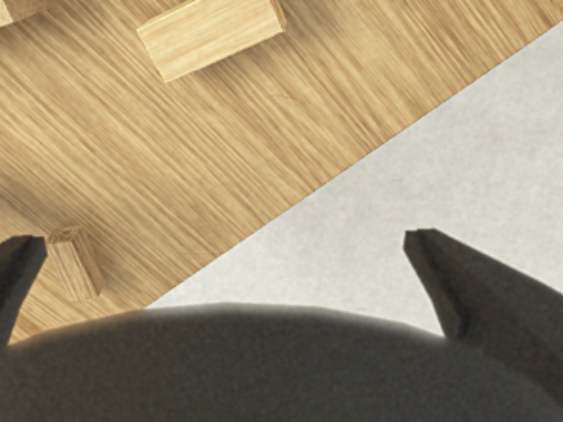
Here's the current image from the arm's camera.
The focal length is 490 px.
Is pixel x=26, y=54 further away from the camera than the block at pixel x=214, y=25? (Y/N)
Y
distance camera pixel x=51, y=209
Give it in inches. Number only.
18.5
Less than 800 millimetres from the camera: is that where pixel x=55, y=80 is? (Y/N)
Y
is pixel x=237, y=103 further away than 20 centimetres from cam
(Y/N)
Y
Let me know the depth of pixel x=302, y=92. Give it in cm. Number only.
39.6
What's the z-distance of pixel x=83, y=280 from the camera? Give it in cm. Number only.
48.3
